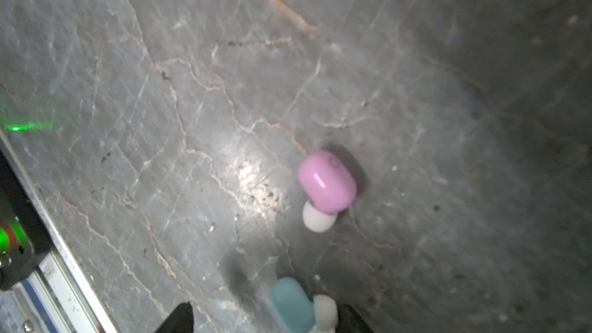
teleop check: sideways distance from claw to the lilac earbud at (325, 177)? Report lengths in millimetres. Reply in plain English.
Laterally, the lilac earbud at (325, 177) lies away from the gripper tips by 19 millimetres to the right.
